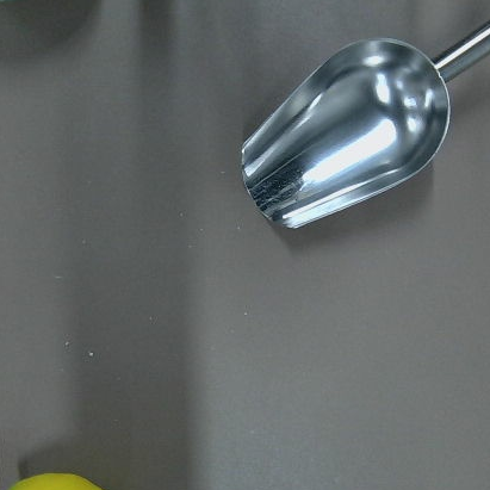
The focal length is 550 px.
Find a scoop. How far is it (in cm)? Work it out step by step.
Position in the image: (365, 122)
Endpoints: (356, 42), (446, 132)
Span in pixels = sqrt((446 - 356)^2 + (132 - 42)^2) = 127 px
Real span: about 8.7 cm
Depth = focal length * real span / span in pixels = 550 * 8.7 / 127 = 37.7 cm
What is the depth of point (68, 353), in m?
0.409
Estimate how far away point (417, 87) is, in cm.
37.3
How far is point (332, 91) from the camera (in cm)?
38.1
